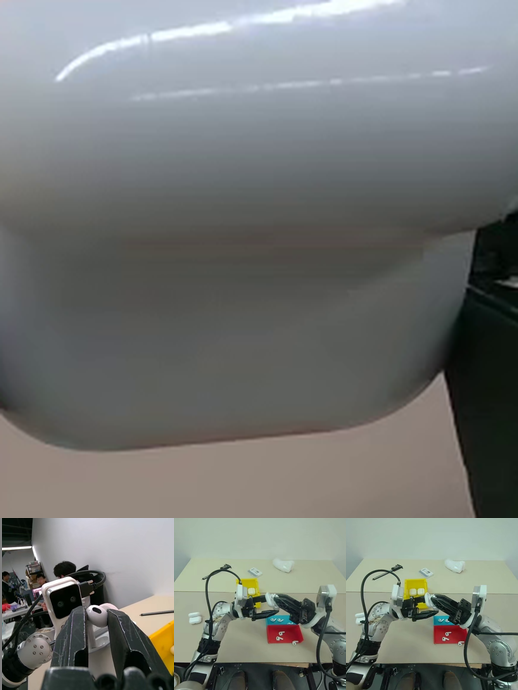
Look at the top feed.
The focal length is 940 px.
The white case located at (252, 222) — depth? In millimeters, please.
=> The white case located at (252, 222) sits about 75 millimeters away.
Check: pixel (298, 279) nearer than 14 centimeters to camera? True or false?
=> true
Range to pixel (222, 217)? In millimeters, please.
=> Around 75 millimeters.
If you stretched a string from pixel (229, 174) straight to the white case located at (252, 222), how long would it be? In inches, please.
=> The distance is about 0.2 inches.
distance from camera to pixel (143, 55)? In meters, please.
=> 0.070 meters from the camera.
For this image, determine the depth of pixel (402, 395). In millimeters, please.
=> Maybe 97 millimeters.
